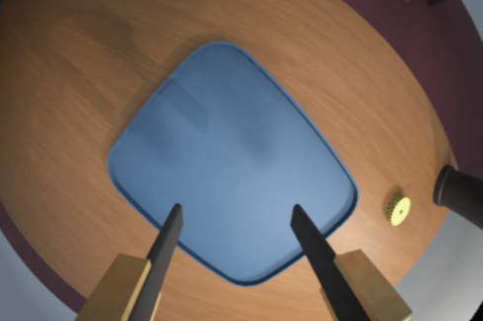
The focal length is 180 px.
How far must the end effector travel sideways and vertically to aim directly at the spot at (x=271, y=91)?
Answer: 3.7 cm right and 10.0 cm up
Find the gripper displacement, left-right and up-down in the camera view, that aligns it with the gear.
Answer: 23.9 cm right and 4.3 cm down
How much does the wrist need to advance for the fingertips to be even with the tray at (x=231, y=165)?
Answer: 6.4 cm
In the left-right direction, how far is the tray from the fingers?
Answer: 0.4 cm left
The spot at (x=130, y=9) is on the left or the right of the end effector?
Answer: left
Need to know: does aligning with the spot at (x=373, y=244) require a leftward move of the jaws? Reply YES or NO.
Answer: NO
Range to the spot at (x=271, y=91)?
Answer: 17.7 cm
